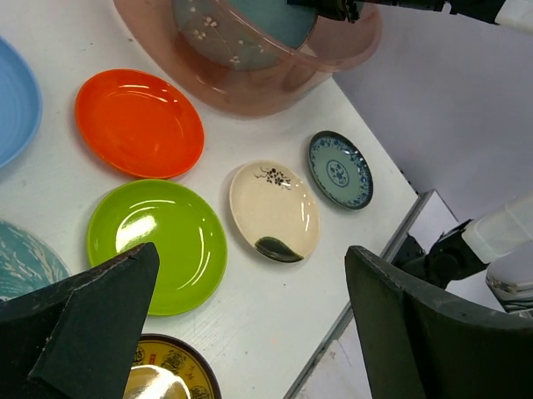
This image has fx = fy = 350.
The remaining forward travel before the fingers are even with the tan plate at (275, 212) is 23 centimeters.
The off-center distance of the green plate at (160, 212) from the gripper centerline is 11 centimeters left.
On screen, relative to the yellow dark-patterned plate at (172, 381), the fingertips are higher.
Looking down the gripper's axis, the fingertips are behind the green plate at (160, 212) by 16 centimeters.
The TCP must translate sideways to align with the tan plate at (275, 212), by 2 centimeters right.
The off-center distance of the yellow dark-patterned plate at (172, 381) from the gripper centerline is 8 centimeters left.
